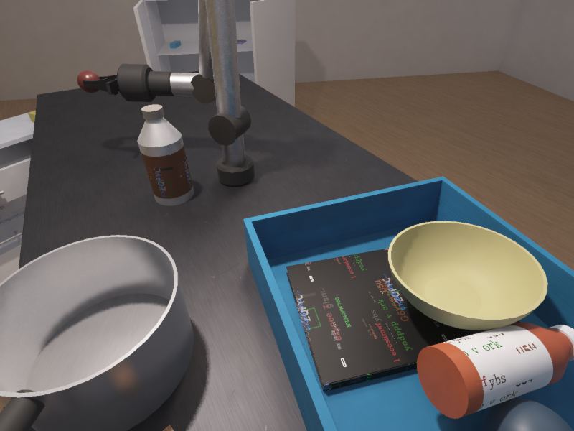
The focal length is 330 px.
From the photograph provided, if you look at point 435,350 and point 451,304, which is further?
point 451,304

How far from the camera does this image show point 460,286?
374 millimetres

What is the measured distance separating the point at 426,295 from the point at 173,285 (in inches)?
11.05

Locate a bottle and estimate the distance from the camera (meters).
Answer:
(493, 366), 0.250 meters

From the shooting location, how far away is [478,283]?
37.4 cm

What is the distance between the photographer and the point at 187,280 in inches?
17.18

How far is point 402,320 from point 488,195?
1.829 metres

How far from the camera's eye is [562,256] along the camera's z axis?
1.486 metres

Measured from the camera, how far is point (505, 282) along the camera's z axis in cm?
35.5

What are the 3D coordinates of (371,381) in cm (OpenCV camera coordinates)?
(8.3, 16.2, 32.7)

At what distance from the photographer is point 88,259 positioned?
0.370 meters

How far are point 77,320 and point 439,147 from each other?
7.976 feet

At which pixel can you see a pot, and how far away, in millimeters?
(88, 331), 374 millimeters

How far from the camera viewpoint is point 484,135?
249.2 cm

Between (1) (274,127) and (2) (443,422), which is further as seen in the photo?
(1) (274,127)

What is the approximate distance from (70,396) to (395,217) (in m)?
0.427

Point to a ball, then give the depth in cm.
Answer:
(87, 77), 61.2 cm

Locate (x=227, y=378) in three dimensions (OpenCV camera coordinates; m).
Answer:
(-0.060, 0.163, 0.334)

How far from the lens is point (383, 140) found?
2.446 m

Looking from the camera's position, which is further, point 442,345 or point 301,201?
point 301,201
